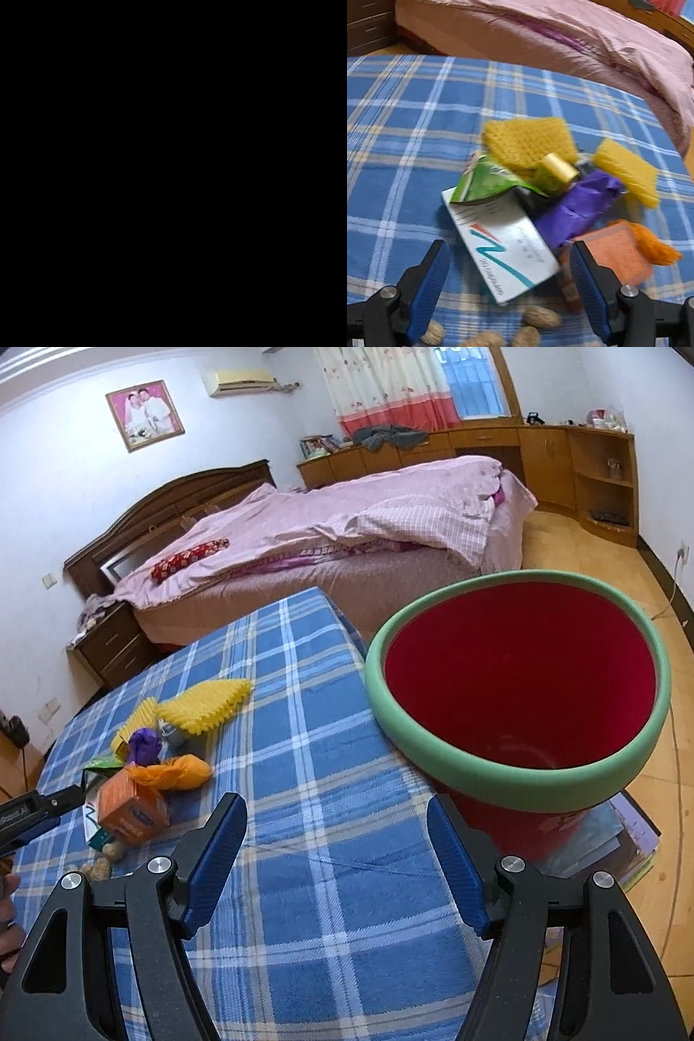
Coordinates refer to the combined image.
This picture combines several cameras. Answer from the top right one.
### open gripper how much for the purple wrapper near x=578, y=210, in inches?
1.3in

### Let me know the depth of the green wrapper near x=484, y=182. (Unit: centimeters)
15.8cm

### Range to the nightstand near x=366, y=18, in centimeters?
110.3cm

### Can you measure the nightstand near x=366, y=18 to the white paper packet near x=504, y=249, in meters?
1.769m

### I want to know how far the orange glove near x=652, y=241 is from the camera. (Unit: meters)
0.144m

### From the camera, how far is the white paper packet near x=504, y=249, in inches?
5.9in

